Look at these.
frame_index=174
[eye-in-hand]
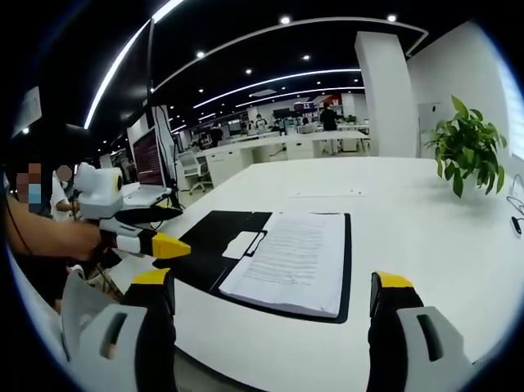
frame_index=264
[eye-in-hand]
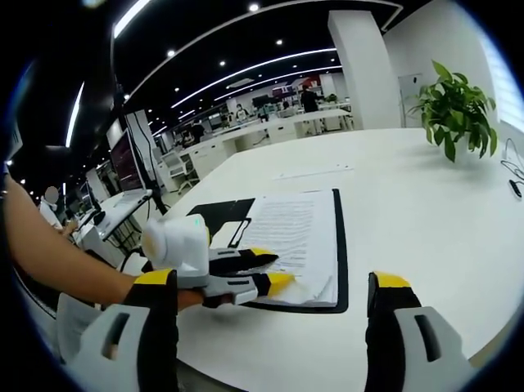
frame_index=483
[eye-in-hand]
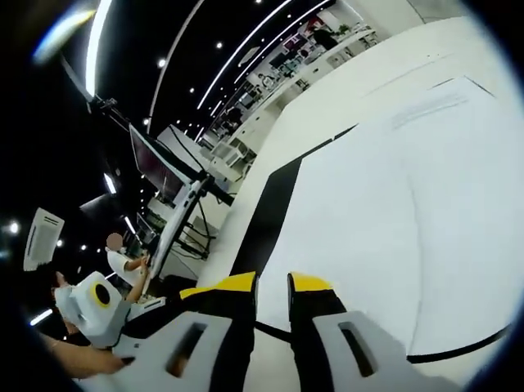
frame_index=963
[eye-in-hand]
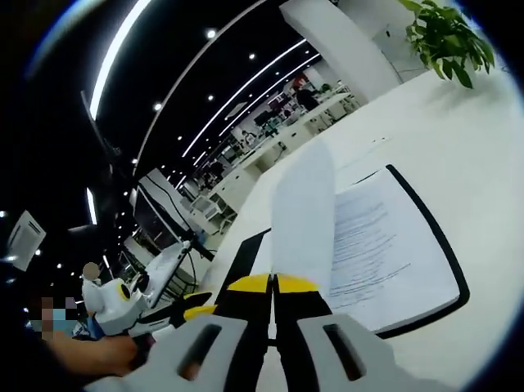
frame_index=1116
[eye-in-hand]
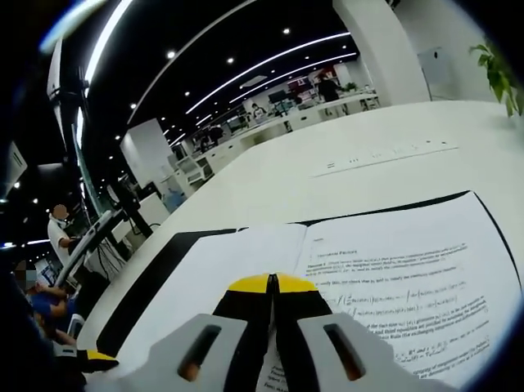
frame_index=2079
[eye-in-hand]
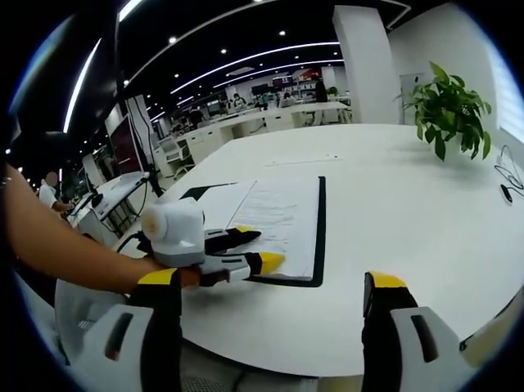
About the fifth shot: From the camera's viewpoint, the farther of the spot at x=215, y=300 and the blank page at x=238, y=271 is the blank page at x=238, y=271.
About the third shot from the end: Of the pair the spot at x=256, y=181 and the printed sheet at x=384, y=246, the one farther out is the spot at x=256, y=181.
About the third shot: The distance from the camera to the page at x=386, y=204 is 13.3 centimeters.
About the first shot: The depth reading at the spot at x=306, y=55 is 317.8 centimeters.
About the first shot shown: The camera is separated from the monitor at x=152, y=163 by 55.0 centimeters.
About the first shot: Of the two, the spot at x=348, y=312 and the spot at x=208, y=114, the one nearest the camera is the spot at x=348, y=312.
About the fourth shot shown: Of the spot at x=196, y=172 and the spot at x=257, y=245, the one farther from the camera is the spot at x=196, y=172.
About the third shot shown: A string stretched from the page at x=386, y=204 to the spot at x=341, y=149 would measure 13.8 centimeters.
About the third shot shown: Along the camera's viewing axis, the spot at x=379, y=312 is 8.3 centimeters out.
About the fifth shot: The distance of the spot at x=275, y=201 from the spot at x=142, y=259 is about 32.3 centimeters.
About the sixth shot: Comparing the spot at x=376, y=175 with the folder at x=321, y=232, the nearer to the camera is the folder at x=321, y=232.
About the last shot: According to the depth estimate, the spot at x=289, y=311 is 19.3 centimeters from the camera.
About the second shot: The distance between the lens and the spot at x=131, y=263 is 38.8 centimeters.
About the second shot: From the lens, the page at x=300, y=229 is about 32.7 centimeters away.
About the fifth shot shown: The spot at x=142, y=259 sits 29.7 centimeters from the camera.
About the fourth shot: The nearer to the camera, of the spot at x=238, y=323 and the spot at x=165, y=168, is the spot at x=238, y=323.
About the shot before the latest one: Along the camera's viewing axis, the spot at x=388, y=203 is 14.8 centimeters out.
